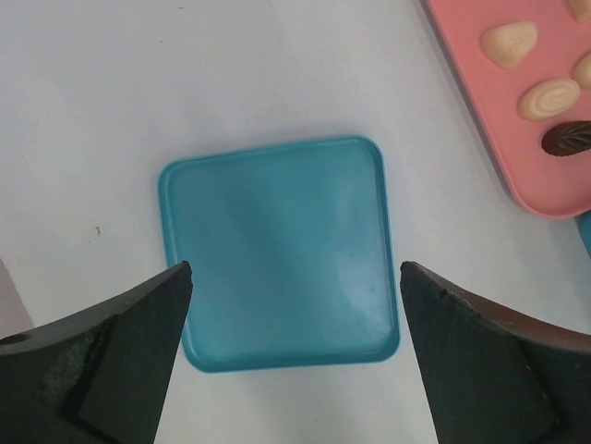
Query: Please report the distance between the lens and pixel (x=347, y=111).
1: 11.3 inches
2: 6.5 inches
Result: 1
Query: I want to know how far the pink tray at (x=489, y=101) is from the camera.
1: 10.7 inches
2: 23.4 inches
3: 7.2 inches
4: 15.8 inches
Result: 1
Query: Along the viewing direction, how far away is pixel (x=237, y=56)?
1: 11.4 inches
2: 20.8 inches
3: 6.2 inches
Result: 1
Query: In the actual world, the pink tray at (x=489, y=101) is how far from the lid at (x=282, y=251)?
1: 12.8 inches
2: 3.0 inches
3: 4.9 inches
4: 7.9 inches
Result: 4
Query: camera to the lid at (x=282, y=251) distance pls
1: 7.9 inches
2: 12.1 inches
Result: 2
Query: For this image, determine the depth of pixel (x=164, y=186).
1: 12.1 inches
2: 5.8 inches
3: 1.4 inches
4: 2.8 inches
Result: 1
